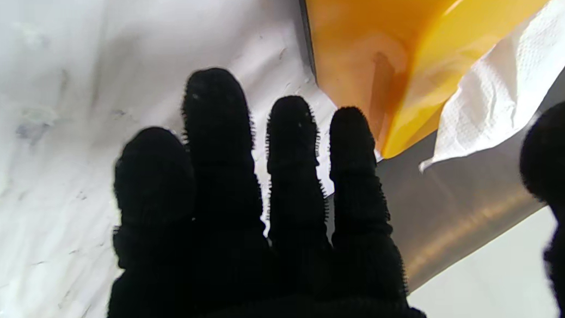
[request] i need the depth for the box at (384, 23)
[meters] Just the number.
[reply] 0.090
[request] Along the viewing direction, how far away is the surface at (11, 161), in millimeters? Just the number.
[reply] 134
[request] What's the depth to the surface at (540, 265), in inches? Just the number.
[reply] 15.0
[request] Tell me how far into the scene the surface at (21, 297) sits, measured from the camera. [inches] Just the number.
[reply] 9.3
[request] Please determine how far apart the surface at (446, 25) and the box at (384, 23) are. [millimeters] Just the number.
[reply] 18
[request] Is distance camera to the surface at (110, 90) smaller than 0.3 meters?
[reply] Yes
